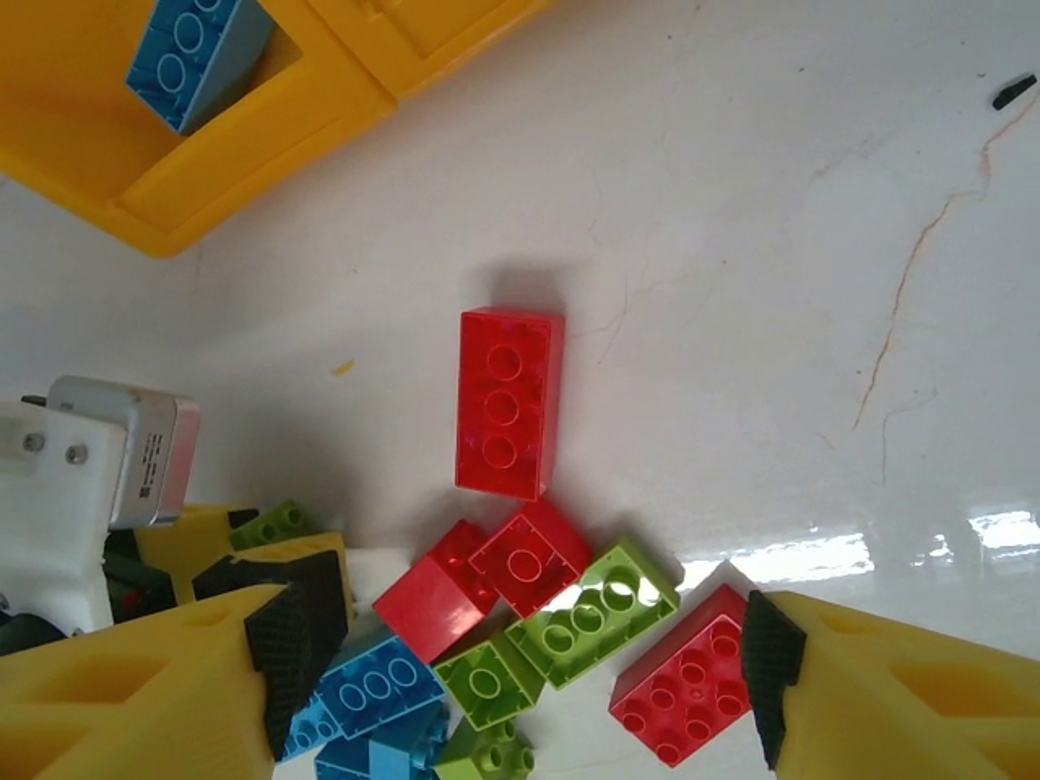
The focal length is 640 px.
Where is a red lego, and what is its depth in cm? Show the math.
Pixel: (511, 361)
Endpoints: (500, 493), (514, 311)
Size in pixels = sqrt((514 - 500)^2 + (493 - 311)^2) = 183 px
Actual size ≈ 6.5 cm
Depth = focal length * actual size / size in pixels = 640 * 6.5 / 183 = 22.7 cm
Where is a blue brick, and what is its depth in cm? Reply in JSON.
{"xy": [200, 49], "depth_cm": 22.0}
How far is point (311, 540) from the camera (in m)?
0.26
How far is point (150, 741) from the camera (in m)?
0.06
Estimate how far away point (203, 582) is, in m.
0.21
